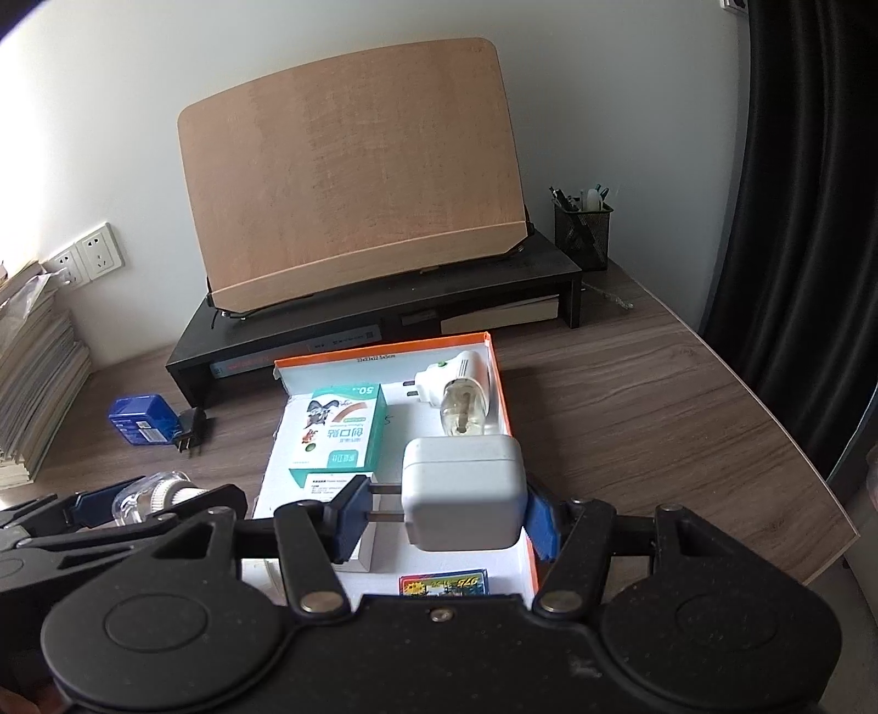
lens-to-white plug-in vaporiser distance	35 cm
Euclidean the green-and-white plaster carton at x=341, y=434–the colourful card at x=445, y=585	16 cm
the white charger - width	4 cm
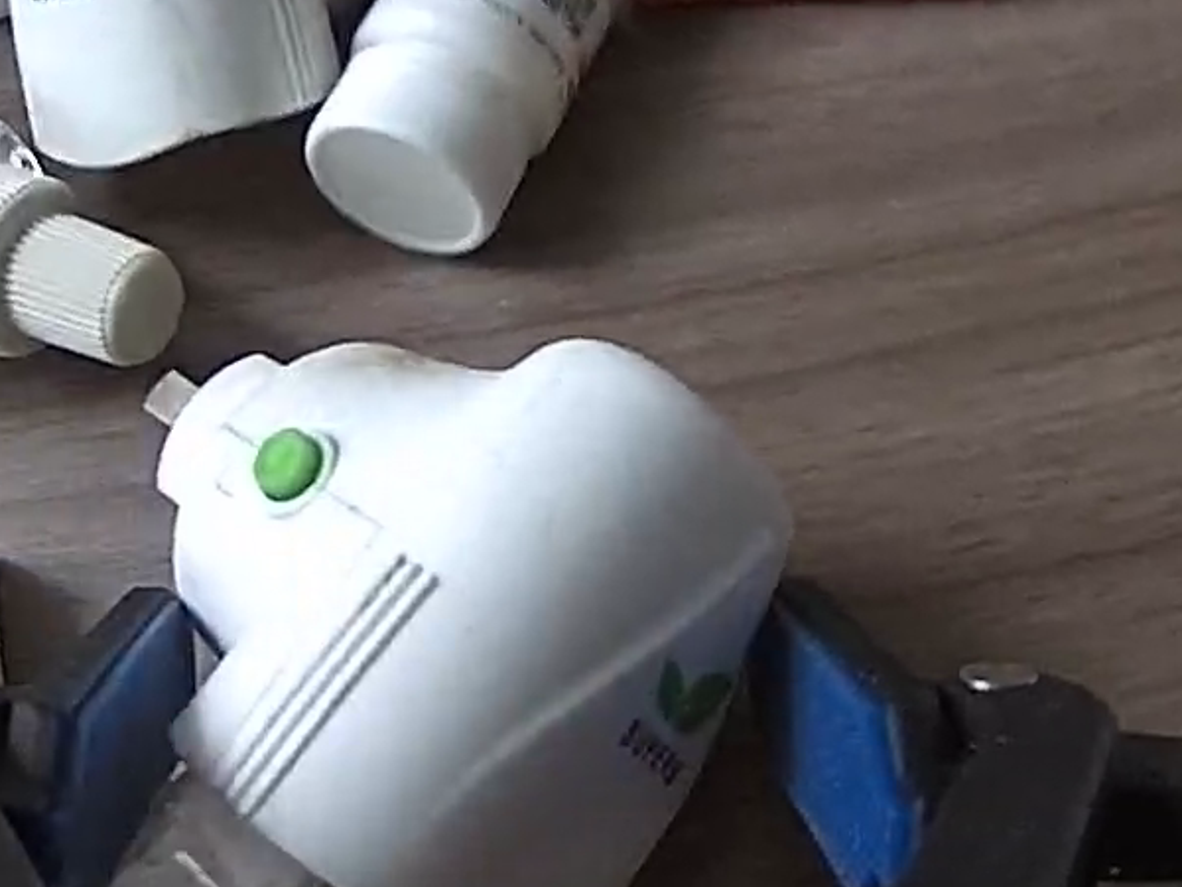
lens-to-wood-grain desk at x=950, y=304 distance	19 cm
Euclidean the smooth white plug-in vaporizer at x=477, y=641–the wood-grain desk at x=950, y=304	11 cm
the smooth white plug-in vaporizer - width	6 cm
